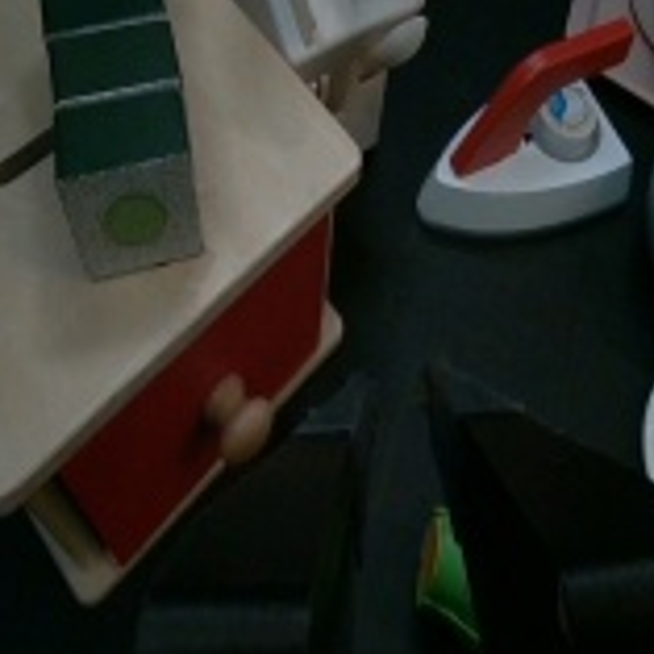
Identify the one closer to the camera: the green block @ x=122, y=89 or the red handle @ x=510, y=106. The green block
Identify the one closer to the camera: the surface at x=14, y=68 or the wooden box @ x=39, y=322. The wooden box @ x=39, y=322
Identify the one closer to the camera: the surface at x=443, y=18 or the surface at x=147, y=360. The surface at x=147, y=360
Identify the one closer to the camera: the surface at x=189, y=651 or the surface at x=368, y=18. The surface at x=189, y=651
